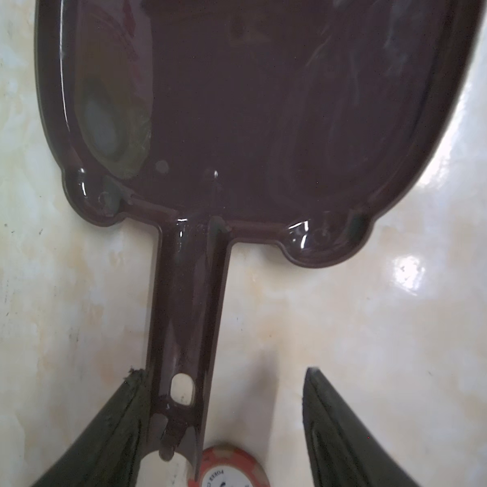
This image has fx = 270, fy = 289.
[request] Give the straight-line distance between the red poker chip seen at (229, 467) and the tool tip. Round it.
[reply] 0.06 m.
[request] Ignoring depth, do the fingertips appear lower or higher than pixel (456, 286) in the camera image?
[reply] Lower.
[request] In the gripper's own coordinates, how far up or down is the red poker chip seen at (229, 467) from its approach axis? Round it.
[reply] Down by 0.06 m.
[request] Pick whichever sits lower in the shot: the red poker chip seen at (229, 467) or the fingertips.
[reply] The red poker chip seen at (229, 467).
